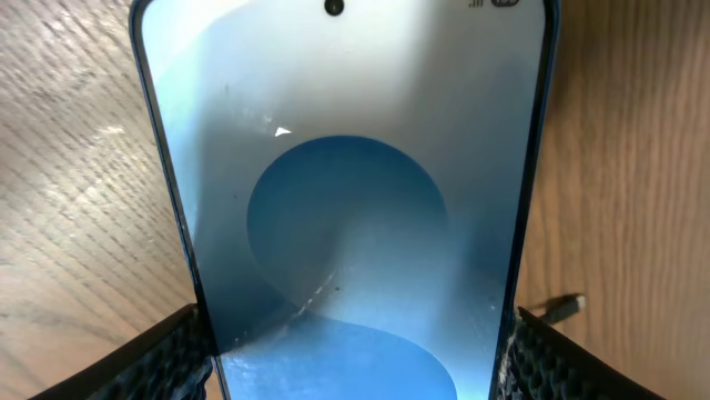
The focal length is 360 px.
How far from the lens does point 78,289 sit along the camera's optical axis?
0.171 m

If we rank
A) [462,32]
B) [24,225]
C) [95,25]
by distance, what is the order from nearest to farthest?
[462,32], [95,25], [24,225]

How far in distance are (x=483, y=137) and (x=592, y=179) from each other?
0.148 m

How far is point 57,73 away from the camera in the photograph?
0.121m

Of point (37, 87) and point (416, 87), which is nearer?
point (416, 87)

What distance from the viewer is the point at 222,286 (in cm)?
8.1

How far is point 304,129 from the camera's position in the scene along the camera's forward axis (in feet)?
0.220

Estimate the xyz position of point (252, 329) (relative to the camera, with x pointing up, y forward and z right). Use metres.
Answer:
(-0.031, 0.086, -0.025)

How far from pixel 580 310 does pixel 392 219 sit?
0.237 m

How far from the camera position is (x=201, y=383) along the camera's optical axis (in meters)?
0.088

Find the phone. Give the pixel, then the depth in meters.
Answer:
[355,200], 0.072 meters

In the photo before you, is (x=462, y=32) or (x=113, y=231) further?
(x=113, y=231)

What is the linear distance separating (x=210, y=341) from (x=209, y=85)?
0.206 feet

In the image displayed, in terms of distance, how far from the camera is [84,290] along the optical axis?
0.564ft

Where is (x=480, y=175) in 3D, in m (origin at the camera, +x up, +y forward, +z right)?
(0.005, 0.072, 0.024)

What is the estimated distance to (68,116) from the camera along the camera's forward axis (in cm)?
12.8

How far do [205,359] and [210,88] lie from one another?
66 mm

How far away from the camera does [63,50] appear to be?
0.385 feet
